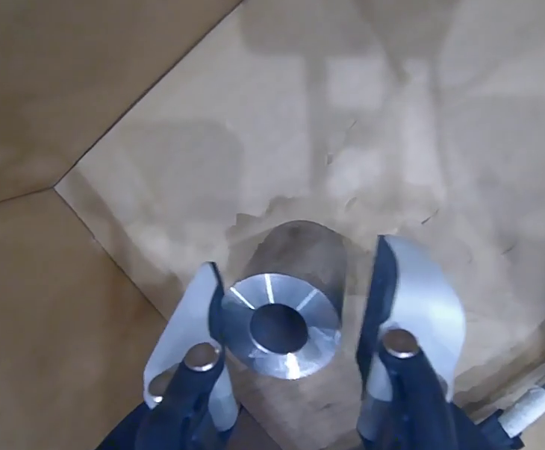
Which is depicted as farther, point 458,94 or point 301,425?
point 301,425

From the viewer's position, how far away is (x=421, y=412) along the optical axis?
0.222 ft

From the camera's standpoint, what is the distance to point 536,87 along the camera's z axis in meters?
0.117

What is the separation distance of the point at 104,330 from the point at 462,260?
158 mm

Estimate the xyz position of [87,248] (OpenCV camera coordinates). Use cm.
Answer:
(-8.7, 1.3, 17.8)

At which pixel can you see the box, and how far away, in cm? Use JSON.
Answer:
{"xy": [443, 152], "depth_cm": 13.2}

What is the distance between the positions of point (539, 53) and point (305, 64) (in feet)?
0.267

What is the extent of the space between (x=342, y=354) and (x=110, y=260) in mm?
122

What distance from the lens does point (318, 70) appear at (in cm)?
13.5

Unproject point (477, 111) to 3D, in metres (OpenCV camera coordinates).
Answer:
(0.073, -0.040, 0.124)

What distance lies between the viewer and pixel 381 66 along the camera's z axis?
5.06 inches

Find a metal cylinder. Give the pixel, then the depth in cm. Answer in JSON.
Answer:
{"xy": [283, 333], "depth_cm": 11.3}

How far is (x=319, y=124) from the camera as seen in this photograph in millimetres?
140

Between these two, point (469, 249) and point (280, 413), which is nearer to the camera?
point (469, 249)

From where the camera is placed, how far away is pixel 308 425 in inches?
7.34

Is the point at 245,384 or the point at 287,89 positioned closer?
the point at 287,89

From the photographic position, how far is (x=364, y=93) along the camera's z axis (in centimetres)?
13.3

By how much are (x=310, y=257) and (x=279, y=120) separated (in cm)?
5.7

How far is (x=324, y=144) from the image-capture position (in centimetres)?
14.2
